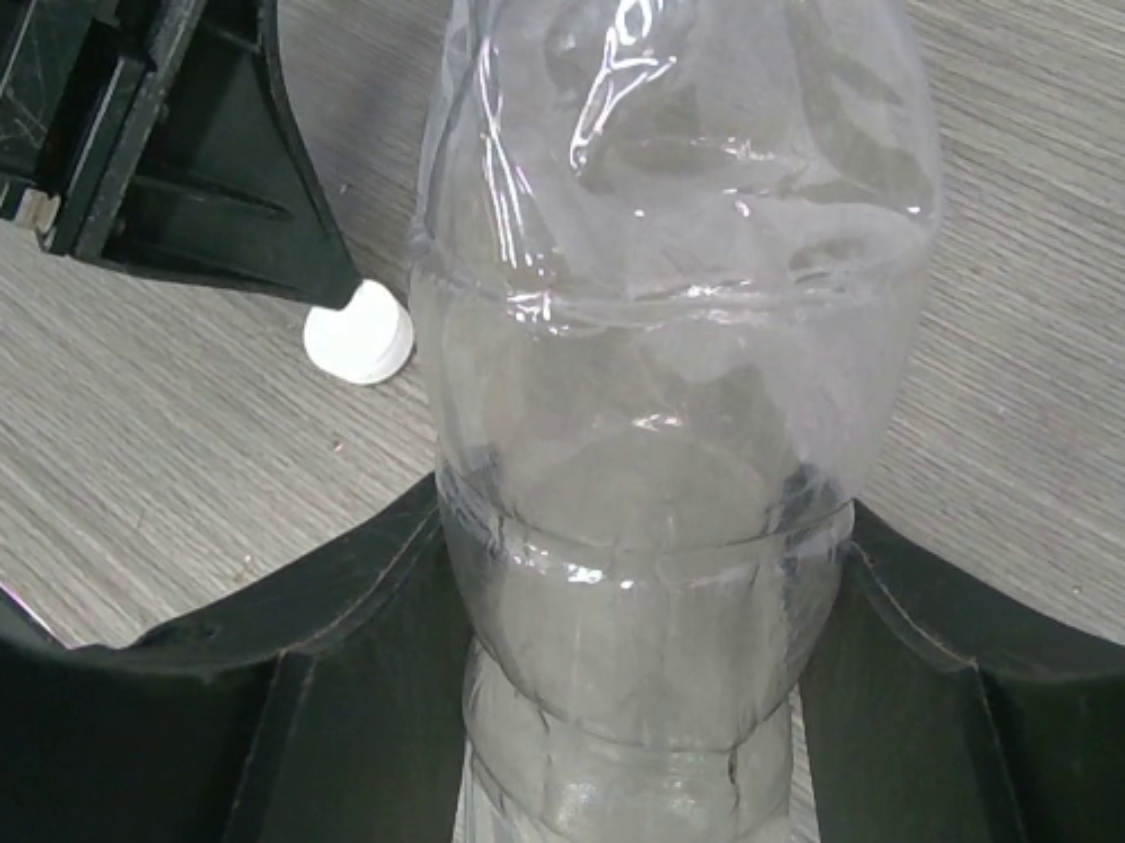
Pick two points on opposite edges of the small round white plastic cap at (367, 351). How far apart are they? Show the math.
Actual size ≈ 2.4 cm
Opposite edges: (345, 310), (382, 379)
Apparent size = √((382 - 345)² + (379 - 310)²) = 78 px
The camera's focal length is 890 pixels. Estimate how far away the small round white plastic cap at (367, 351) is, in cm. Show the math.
Depth = focal length · actual size / apparent size = 890 · 2.4 / 78 = 27.4 cm
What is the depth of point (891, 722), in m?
0.083
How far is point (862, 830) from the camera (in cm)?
9.4
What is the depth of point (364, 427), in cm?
27.7
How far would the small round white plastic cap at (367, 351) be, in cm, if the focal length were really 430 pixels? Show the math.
Depth = focal length · actual size / apparent size = 430 · 2.4 / 78 = 13.2 cm
